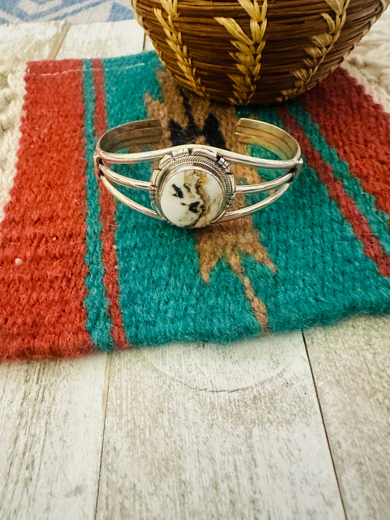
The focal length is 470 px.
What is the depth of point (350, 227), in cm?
14.7
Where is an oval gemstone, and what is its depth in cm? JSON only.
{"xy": [191, 198], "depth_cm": 13.7}
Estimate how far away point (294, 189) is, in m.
0.159
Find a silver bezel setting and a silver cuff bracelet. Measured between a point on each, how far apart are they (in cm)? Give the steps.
Silver bezel setting: at (194, 164), depth ≈ 13.4 cm
Silver cuff bracelet: at (195, 171), depth ≈ 13.4 cm
Difference in the image plane ≈ 0.2 cm
Depth difference = 13.4 − 13.4 = 0.0 cm
Straight-line distance = √(difference in the image plane² + depth difference²) = √(0.2² + 0.0²) = 0.2 cm
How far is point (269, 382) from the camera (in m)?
0.126
